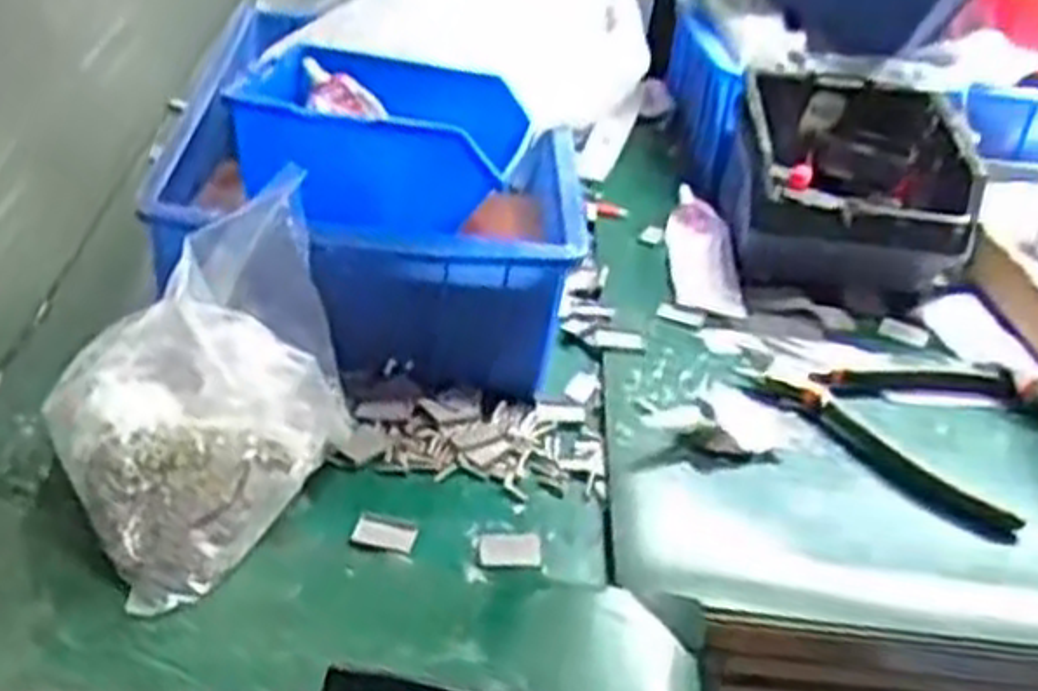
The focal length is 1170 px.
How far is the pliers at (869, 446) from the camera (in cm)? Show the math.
Edge pixels: (759, 371), (1015, 539)
Real size across the line of sight ≈ 14.7 cm
Size in pixels = √((1015 - 759)² + (539 - 371)²) = 306 px
Depth = focal length × real size / size in pixels = 1170 × 14.7 / 306 = 56.2 cm
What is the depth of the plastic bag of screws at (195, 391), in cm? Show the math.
Edge pixels: (297, 169), (136, 616)
Real size across the line of sight ≈ 18.9 cm
Size in pixels = √((297 - 136)² + (616 - 169)²) = 475 px
Depth = focal length × real size / size in pixels = 1170 × 18.9 / 475 = 46.6 cm
